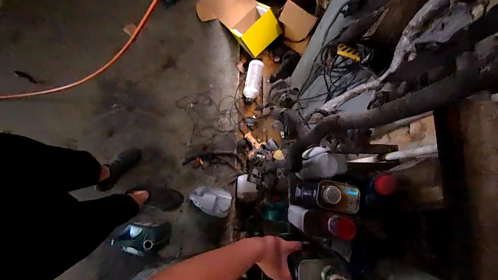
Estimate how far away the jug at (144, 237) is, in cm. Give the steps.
Endpoints: (111, 239), (170, 239)
Actual span ~ 28.9 cm
Span in the image = 170 - 111 = 59 px
Focal length ~ 230 px
Depth = focal length * actual span / span in the image = 230 * 28.9 / 59 = 112.7 cm
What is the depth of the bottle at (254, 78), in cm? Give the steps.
Endpoints: (258, 59), (249, 101)
Actual span ~ 26.3 cm
Span in the image = sqrt((258 - 249)**2 + (101 - 59)**2) = 43 px
Depth = focal length * actual span / span in the image = 230 * 26.3 / 43 = 140.7 cm
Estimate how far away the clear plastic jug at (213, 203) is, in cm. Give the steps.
Endpoints: (189, 198), (232, 198)
Actual span ~ 20.6 cm
Span in the image = 232 - 189 = 43 px
Depth = focal length * actual span / span in the image = 230 * 20.6 / 43 = 110.2 cm
